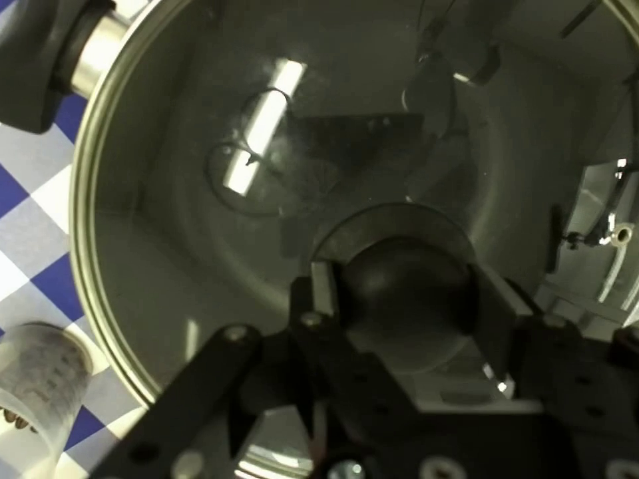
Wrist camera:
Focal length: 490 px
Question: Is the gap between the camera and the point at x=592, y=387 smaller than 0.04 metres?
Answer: no

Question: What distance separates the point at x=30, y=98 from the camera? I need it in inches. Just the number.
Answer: 7.2

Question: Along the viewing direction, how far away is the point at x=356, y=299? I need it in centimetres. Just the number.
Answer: 15.6

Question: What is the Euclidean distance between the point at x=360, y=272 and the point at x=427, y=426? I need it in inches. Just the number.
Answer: 3.0

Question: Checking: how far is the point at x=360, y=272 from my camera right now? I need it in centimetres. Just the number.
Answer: 15.8

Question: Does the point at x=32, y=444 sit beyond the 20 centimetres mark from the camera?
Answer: yes

